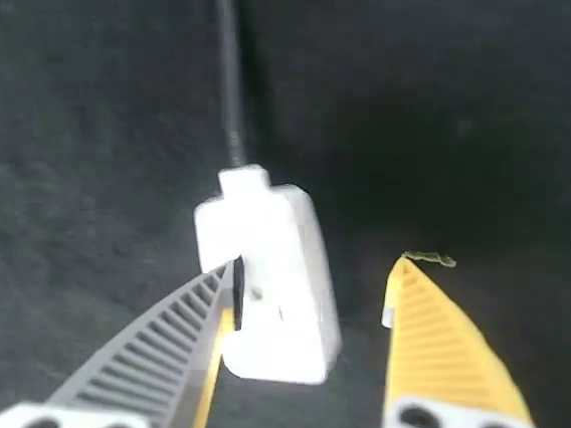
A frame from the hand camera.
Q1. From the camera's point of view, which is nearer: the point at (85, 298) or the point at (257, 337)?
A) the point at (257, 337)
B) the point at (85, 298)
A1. A

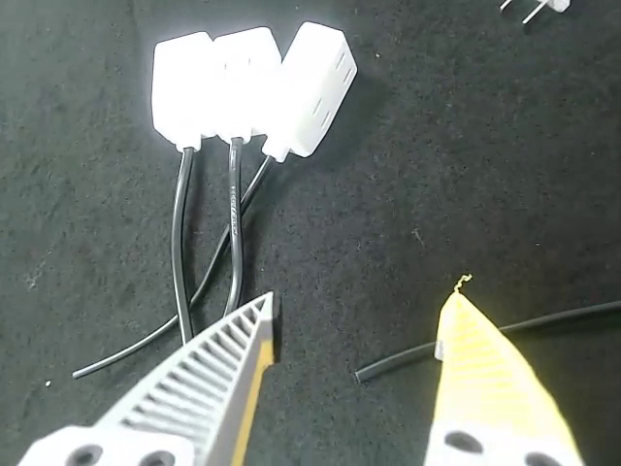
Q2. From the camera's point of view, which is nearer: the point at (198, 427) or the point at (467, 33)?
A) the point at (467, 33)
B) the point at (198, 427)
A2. B

